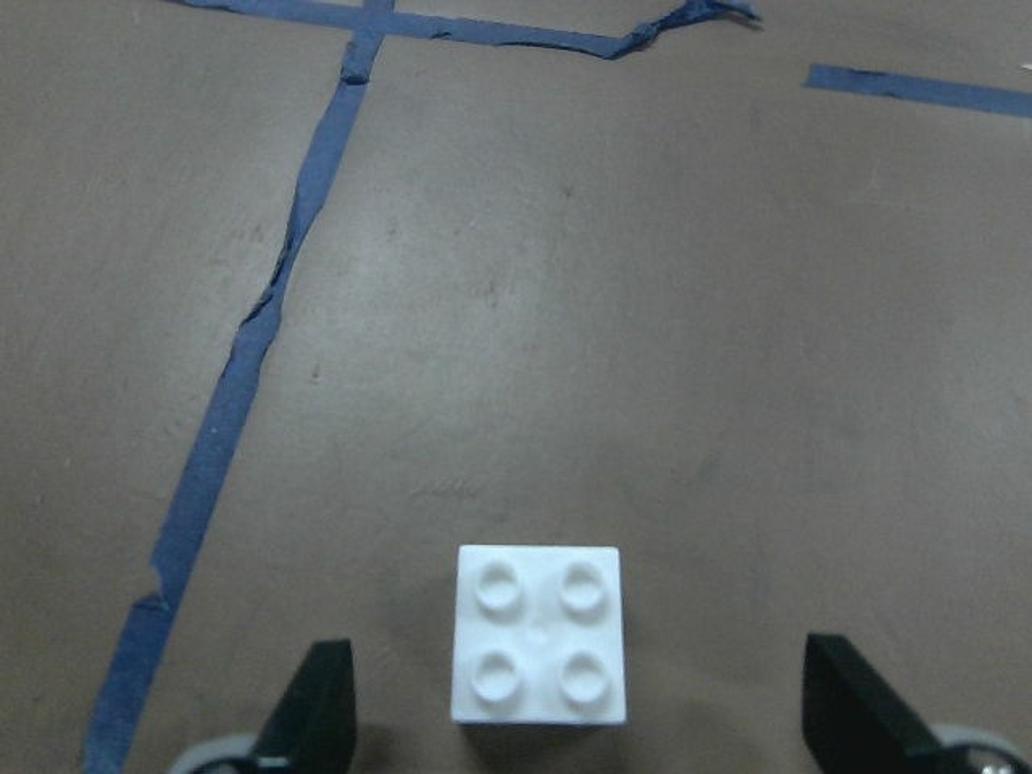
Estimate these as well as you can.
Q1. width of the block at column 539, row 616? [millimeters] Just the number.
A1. 31

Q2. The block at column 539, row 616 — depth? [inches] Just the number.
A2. 5.6

